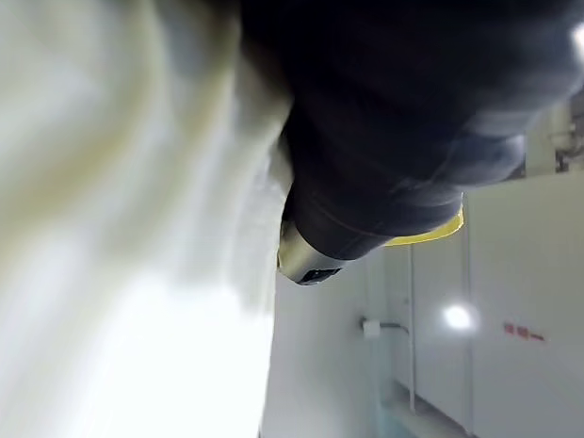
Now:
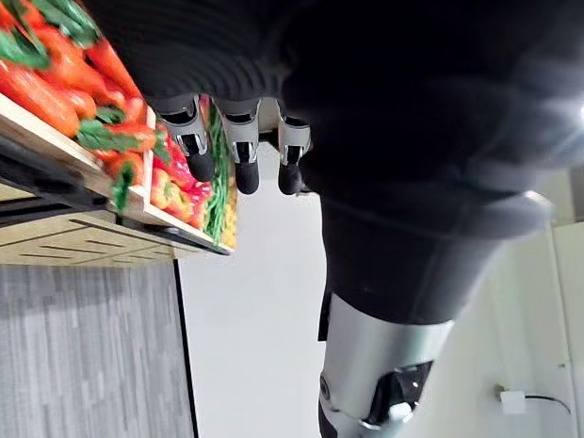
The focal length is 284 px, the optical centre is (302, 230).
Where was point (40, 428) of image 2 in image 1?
out of view
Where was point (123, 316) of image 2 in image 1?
out of view
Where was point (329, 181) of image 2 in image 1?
on the gripper
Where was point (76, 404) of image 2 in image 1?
out of view
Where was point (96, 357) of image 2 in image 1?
out of view
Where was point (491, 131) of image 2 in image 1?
on the gripper
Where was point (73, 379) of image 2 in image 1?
out of view
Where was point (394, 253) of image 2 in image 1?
on the gripper
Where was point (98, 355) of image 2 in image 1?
out of view
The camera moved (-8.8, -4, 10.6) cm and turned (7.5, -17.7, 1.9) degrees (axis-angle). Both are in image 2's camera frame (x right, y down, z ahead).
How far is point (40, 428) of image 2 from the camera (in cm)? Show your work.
In image 1: out of view, so can't triangulate
Depth ≈ 88.1 cm
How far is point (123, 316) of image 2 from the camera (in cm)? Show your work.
In image 1: out of view, so can't triangulate
Depth ≈ 142.4 cm
